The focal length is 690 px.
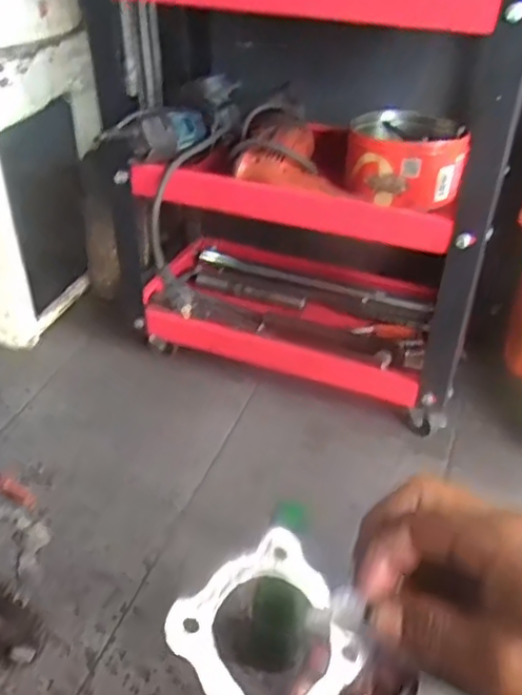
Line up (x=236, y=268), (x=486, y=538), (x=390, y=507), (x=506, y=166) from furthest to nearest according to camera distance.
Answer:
1. (x=236, y=268)
2. (x=506, y=166)
3. (x=390, y=507)
4. (x=486, y=538)

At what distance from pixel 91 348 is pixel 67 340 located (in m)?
0.046

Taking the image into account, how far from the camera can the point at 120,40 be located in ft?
2.941

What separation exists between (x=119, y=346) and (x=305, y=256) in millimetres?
336

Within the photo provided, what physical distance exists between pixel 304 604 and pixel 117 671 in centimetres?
48.3

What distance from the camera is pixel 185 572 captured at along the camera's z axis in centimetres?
75.7

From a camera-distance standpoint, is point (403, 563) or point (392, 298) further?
point (392, 298)

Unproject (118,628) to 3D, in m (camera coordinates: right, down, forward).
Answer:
(-0.151, 0.297, 0.722)

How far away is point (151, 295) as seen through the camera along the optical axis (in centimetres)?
110.4

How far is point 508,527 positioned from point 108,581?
1.956ft

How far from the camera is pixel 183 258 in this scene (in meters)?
1.203

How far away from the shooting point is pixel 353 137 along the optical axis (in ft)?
2.799

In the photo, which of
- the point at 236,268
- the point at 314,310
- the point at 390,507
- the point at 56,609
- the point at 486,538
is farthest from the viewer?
the point at 236,268

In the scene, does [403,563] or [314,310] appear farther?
[314,310]

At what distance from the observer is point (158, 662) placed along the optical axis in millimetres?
694

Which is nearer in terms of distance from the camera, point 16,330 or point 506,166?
point 506,166

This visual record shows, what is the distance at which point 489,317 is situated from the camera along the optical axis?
3.775 feet

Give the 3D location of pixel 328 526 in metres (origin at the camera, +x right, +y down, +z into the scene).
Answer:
(0.082, 0.216, 0.826)

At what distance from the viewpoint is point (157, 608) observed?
28.81 inches

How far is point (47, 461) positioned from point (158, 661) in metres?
0.325

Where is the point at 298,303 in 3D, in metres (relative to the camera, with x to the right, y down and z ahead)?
(0.057, -0.068, 1.059)

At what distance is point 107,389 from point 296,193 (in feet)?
1.448

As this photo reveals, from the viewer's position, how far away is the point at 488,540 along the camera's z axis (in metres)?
0.270
